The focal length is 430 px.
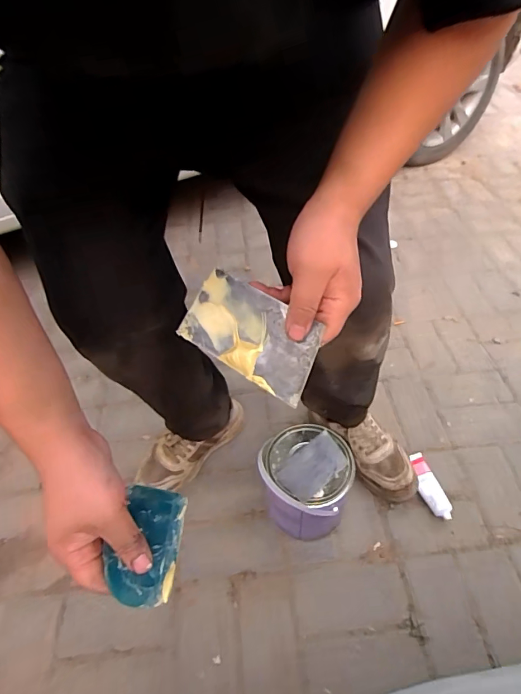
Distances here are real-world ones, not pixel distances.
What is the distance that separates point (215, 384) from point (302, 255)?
1.776ft

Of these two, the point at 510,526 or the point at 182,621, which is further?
the point at 510,526

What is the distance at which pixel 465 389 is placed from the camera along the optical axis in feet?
3.47

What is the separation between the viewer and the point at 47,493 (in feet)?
1.15

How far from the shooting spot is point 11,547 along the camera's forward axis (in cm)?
83.9

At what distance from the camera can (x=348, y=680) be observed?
0.69 m

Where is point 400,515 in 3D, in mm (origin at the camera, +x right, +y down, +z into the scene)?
(271, 327, 848)

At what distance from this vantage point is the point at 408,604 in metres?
0.75

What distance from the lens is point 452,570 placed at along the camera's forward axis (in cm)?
78.7

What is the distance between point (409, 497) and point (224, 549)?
366 mm

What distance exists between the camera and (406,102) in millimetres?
345

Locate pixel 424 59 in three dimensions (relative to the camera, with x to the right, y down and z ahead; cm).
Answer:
(12.9, -22.7, 33.5)

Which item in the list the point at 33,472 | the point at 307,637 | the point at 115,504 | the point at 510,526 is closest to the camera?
the point at 115,504

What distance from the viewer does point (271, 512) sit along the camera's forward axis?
2.719 feet

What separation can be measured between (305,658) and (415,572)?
23.9cm

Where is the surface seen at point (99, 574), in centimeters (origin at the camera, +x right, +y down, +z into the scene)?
(-13.1, 18.4, 35.3)

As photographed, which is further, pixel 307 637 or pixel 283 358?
pixel 307 637

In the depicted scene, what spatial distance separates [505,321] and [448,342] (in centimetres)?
21.2

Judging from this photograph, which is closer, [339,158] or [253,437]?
[339,158]

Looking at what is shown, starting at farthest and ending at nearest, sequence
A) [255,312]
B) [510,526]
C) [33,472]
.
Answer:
[33,472]
[510,526]
[255,312]

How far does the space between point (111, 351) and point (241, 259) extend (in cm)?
88.9

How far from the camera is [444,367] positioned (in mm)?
1104

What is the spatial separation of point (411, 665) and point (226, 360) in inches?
24.97
